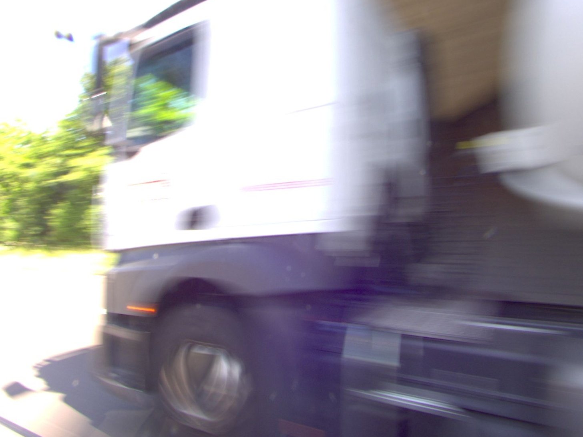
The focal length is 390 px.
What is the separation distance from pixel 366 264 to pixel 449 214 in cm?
44

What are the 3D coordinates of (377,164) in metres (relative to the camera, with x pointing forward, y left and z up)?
(1.99, -0.43, 0.26)

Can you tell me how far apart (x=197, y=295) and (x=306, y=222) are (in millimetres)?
890

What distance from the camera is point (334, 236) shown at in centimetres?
209

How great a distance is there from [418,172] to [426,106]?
0.30 m

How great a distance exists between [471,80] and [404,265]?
2.83 feet

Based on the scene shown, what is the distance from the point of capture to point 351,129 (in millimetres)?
2060

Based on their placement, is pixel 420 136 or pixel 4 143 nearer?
pixel 420 136

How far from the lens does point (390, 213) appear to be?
197 centimetres

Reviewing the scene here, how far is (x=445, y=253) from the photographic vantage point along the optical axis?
5.90ft

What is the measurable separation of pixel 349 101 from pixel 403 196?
0.55 m

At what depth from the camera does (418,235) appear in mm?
1877

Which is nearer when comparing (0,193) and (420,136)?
(420,136)

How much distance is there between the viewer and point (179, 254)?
2752mm

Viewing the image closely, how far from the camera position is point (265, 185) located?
2.30m

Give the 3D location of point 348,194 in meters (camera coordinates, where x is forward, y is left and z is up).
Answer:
(2.07, -0.30, 0.12)

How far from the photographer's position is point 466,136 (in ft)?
5.94

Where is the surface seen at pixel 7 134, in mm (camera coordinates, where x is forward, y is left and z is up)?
(31505, 23269, 6631)

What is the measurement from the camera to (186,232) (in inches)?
106

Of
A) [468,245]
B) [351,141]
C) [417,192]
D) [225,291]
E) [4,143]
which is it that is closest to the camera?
[468,245]

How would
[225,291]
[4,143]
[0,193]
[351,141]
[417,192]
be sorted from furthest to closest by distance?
[4,143]
[0,193]
[225,291]
[351,141]
[417,192]

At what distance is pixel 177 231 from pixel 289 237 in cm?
91
